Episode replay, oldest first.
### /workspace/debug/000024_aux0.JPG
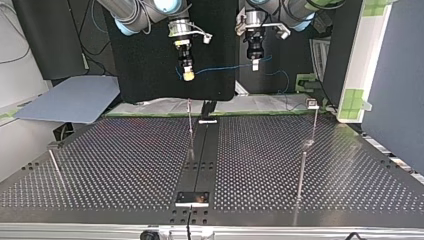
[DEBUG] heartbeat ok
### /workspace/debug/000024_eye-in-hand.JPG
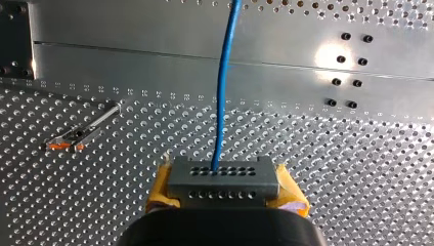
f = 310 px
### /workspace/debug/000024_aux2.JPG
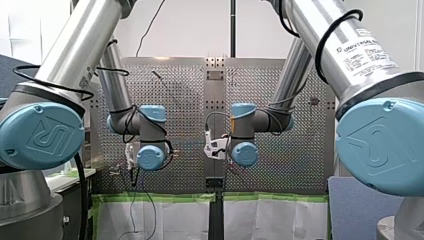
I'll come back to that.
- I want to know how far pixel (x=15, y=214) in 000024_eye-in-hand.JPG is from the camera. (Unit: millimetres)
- 492 millimeters.
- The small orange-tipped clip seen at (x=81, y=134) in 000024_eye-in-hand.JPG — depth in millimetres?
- 326 millimeters.
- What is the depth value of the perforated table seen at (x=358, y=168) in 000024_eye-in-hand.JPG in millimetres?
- 473 millimeters.
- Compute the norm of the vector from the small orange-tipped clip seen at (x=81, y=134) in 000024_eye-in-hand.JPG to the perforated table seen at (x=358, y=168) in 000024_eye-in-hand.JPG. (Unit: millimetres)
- 392 millimeters.
